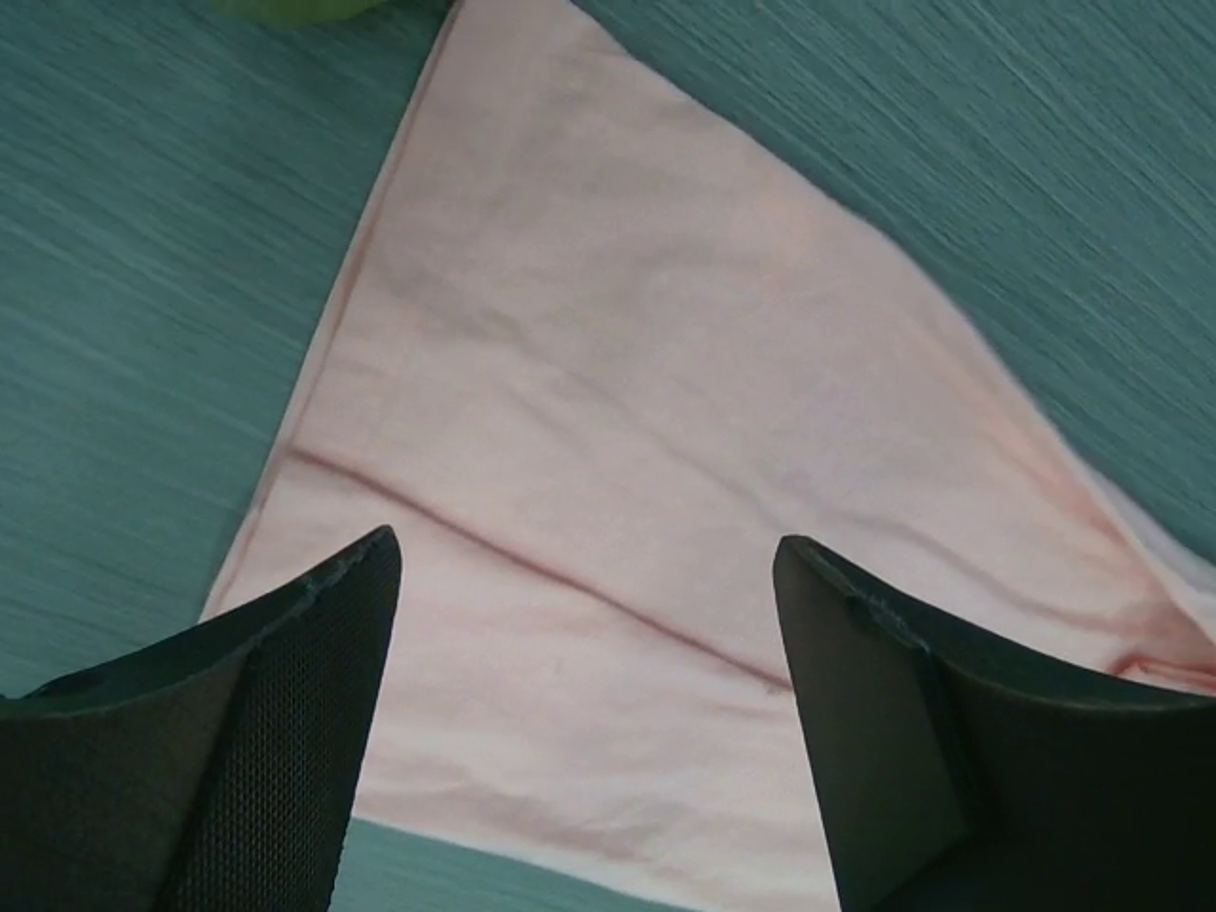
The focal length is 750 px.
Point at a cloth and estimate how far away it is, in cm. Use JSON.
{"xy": [622, 360], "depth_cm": 28.0}
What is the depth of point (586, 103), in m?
0.250
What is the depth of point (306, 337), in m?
0.257
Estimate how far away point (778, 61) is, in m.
0.257
